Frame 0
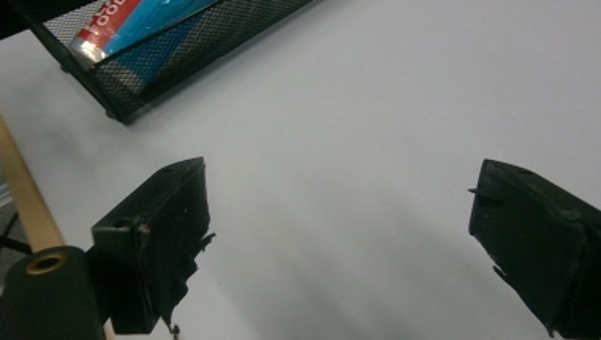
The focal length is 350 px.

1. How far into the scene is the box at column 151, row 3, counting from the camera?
10.7 inches
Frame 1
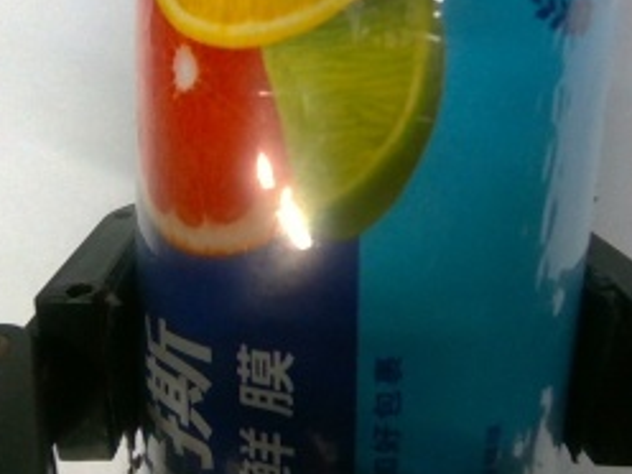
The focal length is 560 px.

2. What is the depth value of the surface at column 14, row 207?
5.1 inches
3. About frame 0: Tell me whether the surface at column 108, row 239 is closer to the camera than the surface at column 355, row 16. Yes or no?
Yes
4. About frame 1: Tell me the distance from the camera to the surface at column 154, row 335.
2.5 inches
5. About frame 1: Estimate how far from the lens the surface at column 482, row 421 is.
2.3 inches
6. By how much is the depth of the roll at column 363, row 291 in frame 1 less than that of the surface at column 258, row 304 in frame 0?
5.4 inches
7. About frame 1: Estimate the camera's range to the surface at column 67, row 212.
5.1 inches
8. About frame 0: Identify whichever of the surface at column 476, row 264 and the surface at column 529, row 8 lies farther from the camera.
The surface at column 529, row 8
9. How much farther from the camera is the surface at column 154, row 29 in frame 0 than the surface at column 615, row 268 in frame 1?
7.7 inches
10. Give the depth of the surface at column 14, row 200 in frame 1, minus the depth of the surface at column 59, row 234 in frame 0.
-4.1 inches
